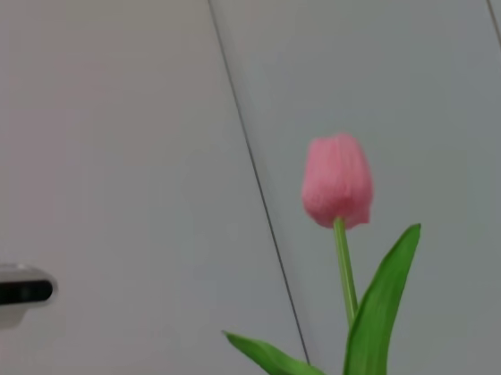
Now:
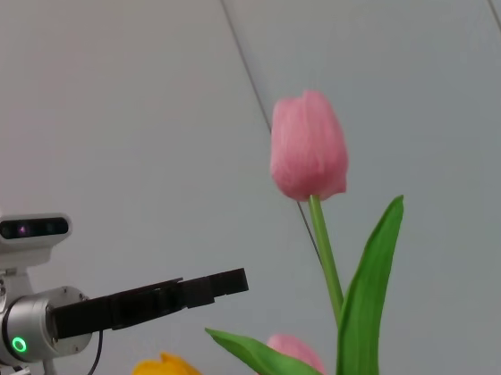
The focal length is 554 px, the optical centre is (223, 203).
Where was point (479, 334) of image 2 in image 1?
out of view
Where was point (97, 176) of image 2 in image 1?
[51, 182]
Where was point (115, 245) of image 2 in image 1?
[64, 260]
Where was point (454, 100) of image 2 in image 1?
[447, 141]
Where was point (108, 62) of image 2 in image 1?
[75, 57]
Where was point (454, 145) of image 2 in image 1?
[443, 190]
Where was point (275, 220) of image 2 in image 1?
[243, 245]
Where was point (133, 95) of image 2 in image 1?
[100, 96]
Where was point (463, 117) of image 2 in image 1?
[456, 160]
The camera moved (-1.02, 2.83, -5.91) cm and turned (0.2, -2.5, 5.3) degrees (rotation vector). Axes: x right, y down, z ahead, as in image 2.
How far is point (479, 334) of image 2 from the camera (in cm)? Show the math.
Match in image 1: out of view, so can't triangulate
Depth: about 60.1 cm
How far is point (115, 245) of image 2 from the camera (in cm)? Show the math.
Match in image 1: (64, 260)
Lens distortion: small
Corrected for the turn = (64, 260) rotated by (-0.2, 2.5, -5.3) degrees = (96, 274)
Disparity in y = 274 - 245 = 29 px
Pixels from centre = 274 - 203 = 71 px
Depth = (focal length * move down - pixels from centre * move ahead) / disparity = (554 * 2.83 - 71 * (-5.91)) / 29 = (1567.82 - (-419.61)) / 29 = 1987.43 / 29 = 68.5 cm
